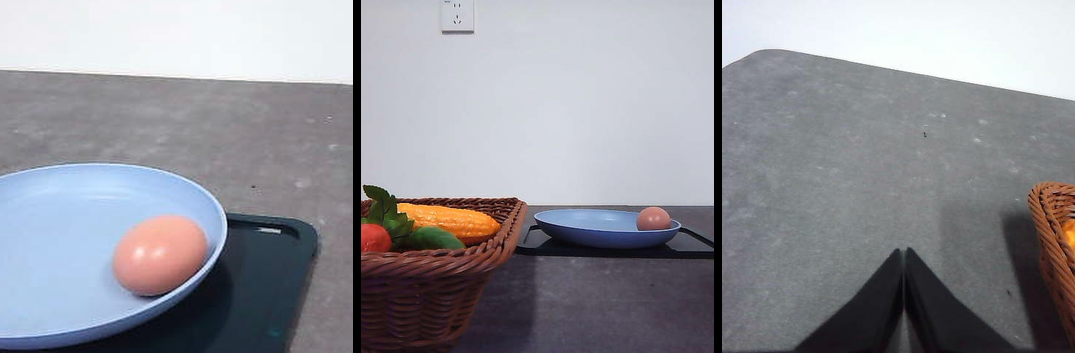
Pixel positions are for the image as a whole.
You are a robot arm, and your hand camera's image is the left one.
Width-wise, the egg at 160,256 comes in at 5.6 cm.
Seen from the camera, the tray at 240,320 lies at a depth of 32.0 cm.
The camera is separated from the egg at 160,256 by 31.2 cm.
